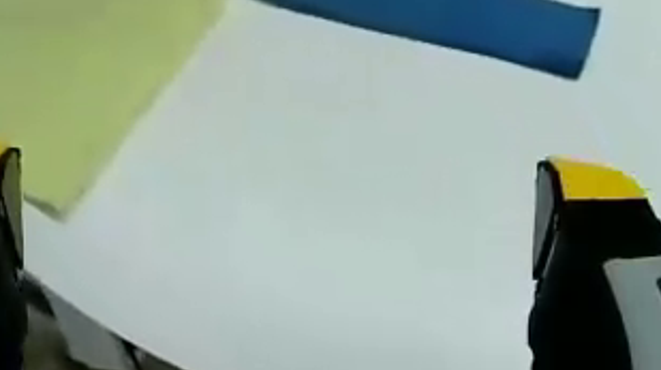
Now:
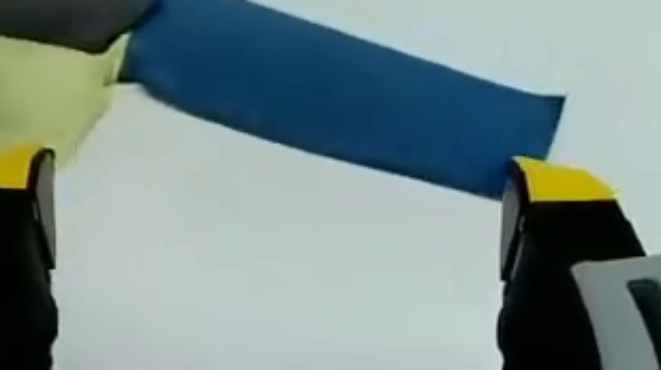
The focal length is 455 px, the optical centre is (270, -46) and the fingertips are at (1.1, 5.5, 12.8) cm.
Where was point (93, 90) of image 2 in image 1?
out of view
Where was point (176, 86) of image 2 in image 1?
out of view
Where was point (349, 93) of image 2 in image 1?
out of view
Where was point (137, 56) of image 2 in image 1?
out of view
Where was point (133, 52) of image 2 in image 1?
out of view
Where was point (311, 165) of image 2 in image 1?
[404, 48]
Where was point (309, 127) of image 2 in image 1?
[398, 22]
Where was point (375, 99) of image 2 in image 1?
[449, 3]
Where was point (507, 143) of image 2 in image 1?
[555, 39]
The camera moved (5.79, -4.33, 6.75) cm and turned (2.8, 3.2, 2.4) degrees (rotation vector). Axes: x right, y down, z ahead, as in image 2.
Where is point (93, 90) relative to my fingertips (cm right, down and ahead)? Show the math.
Same point in image 1: out of view, so can't triangulate
Depth ≈ 31.2 cm
Right of the camera ≈ -13.4 cm
Down from the camera ≈ 10.3 cm
From the fingertips = (right, down, depth) - fingertips = (-13.4, 10.3, 31.2) - (1.1, 5.5, 12.8) = (-14.5, 4.8, 18.4) cm
Between the fingers? no
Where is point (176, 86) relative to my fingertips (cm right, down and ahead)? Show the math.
Same point in image 1: out of view, so can't triangulate
Depth ≈ 30.9 cm
Right of the camera ≈ -6.7 cm
Down from the camera ≈ 9.4 cm
From the fingertips = (right, down, depth) - fingertips = (-6.7, 9.4, 30.9) - (1.1, 5.5, 12.8) = (-7.8, 3.9, 18.1) cm
Between the fingers? no
